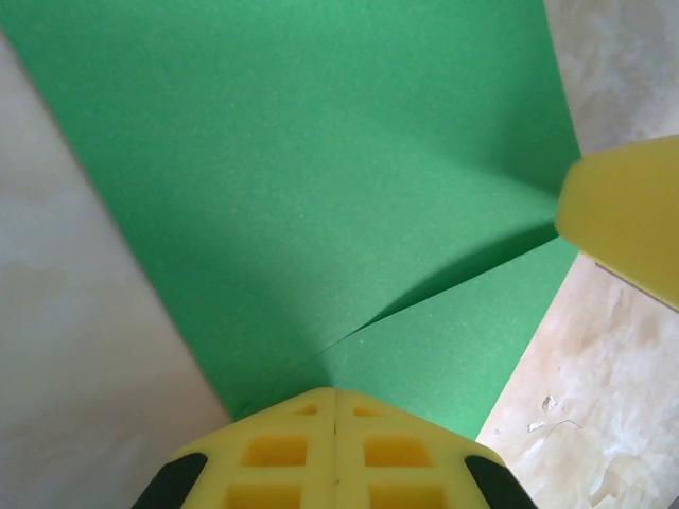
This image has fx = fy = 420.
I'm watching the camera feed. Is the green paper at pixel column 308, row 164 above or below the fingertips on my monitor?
above
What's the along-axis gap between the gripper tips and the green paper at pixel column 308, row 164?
roughly 1.5 cm
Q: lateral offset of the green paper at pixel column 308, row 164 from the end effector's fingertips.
left: 0.6 cm
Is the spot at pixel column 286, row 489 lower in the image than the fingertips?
yes
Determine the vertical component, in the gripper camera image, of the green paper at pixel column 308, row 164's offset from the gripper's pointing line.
up: 5.2 cm
